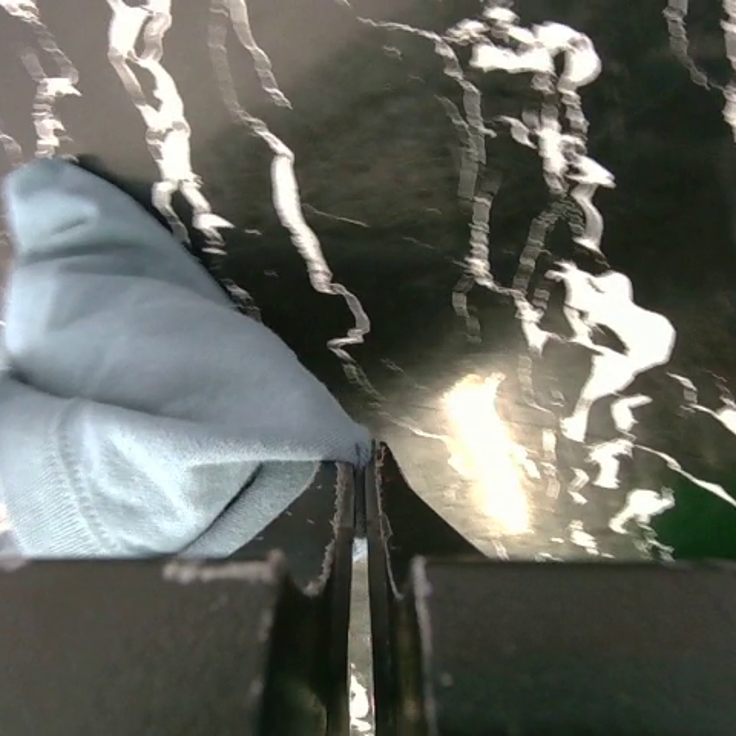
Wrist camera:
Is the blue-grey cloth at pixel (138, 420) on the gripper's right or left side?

Left

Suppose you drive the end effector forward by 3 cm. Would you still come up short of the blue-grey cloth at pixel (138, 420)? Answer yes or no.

No

